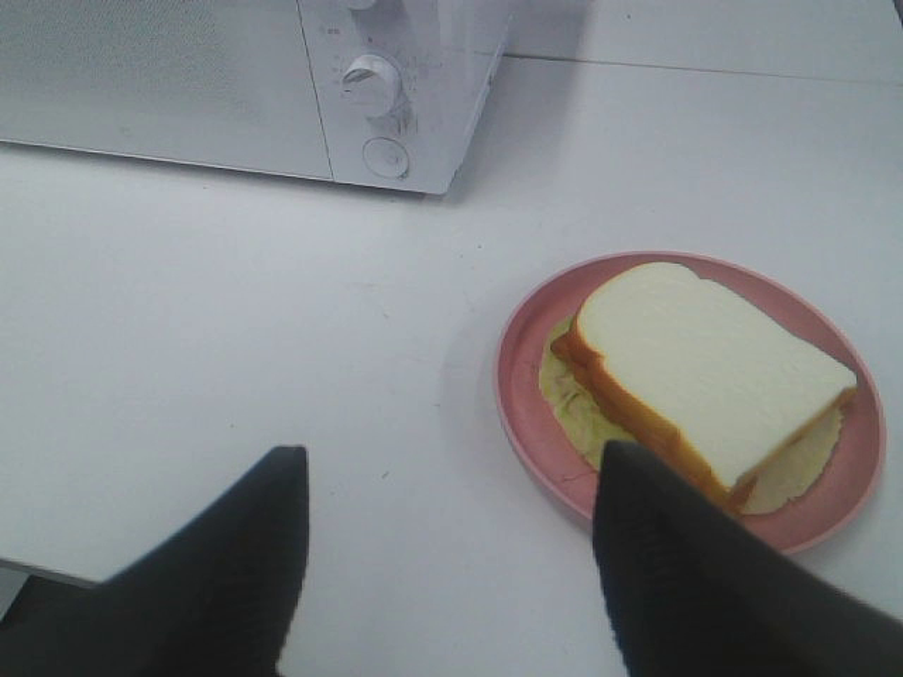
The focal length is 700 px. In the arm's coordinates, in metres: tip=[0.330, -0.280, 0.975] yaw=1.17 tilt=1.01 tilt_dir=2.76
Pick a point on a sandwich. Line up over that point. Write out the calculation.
Sandwich: at (701, 374)
Going straight down, the gripper lands: below the image
Gap right in the image ≈ 0.130 m
Gap up in the image ≈ 0.151 m
Image right, in the arm's axes = (cos(yaw), sin(yaw)) = (cos(1.17), sin(1.17)) = (0.390, 0.921)
Image up, in the arm's axes = (-sin(yaw), cos(yaw)) = (-0.921, 0.390)
Move = gap right × image right + gap up × image up = 0.130 × (0.390, 0.921) + 0.151 × (-0.921, 0.390) = (-0.088, 0.179) m
Target = tip + move = (0.330, -0.280) + (-0.088, 0.179) = (0.242, -0.101) m
Distance to move = √((-0.088)² + 0.179²) = 0.199 m
Lined up before moving (within 0.02 m)? 0.199 ≥ 0.02, so no
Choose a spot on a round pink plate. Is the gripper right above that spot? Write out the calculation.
Round pink plate: at (525, 402)
Going straight down, the gripper lands: below the image
Gap right in the image ≈ 0.041 m
Gap up in the image ≈ 0.159 m
Image right, in the arm's axes = (cos(yaw), sin(yaw)) = (cos(1.17), sin(1.17)) = (0.390, 0.921)
Image up, in the arm's axes = (-sin(yaw), cos(yaw)) = (-0.921, 0.390)
Move = gap right × image right + gap up × image up = 0.041 × (0.390, 0.921) + 0.159 × (-0.921, 0.390) = (-0.130, 0.100) m
Target = tip + move = (0.330, -0.280) + (-0.130, 0.100) = (0.200, -0.180) m
Distance to move = √((-0.130)² + 0.100²) = 0.164 m
Lined up (within 0.02 m)? 0.164 ≥ 0.02, so no
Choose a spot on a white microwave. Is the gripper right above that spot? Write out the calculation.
White microwave: at (254, 78)
Going straight down, the gripper lands: below the image
Gap right in the image ≈ -0.137 m
Gap up in the image ≈ 0.387 m
Image right, in the arm's axes = (cos(yaw), sin(yaw)) = (cos(1.17), sin(1.17)) = (0.390, 0.921)
Image up, in the arm's axes = (-sin(yaw), cos(yaw)) = (-0.921, 0.390)
Move = gap right × image right + gap up × image up = -0.137 × (0.390, 0.921) + 0.387 × (-0.921, 0.390) = (-0.410, 0.025) m
Target = tip + move = (0.330, -0.280) + (-0.410, 0.025) = (-0.080, -0.255) m
Distance to move = √((-0.410)² + 0.025²) = 0.411 m
Lined up (within 0.02 m)? 0.411 ≥ 0.02, so no
